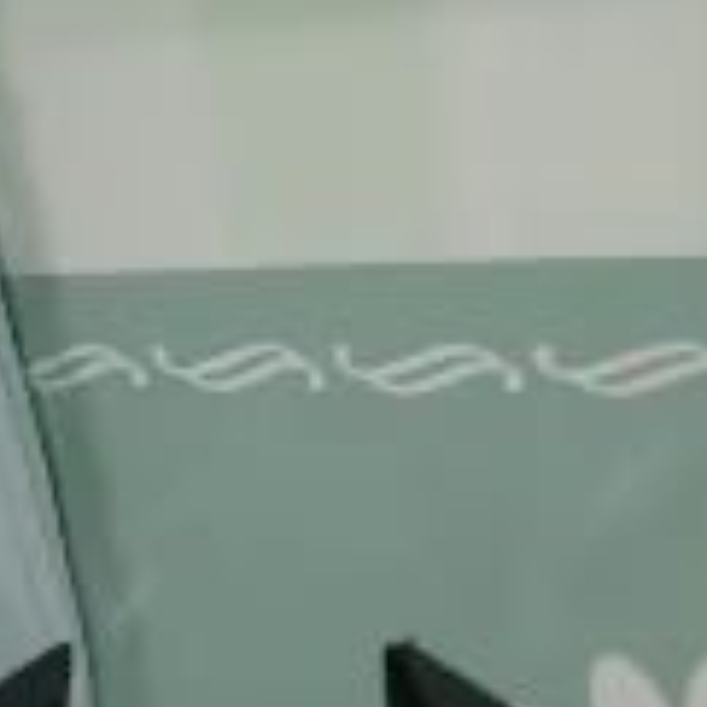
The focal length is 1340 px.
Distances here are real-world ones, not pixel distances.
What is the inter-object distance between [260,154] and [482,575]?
0.296 feet

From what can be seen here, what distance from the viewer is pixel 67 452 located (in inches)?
10.79

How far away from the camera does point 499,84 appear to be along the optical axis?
0.222 meters

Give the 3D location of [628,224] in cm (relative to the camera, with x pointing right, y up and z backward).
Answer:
(4.5, 2.1, -22.6)

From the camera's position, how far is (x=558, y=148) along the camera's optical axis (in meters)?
0.224

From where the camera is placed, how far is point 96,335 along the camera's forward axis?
0.261 metres

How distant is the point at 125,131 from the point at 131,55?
0.55 inches

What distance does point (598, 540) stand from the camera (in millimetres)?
249

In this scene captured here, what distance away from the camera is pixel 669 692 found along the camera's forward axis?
25.6 centimetres

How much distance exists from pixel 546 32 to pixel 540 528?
0.090 m

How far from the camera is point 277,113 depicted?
233 millimetres

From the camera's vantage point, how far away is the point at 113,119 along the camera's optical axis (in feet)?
0.792

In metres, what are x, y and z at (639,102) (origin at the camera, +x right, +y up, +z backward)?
(0.044, 0.039, -0.218)

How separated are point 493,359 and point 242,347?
0.156 ft

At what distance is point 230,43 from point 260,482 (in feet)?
0.280

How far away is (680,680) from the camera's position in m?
0.255

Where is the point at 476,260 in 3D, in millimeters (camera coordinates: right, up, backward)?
(21, 16, -235)

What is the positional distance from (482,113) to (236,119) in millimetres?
43
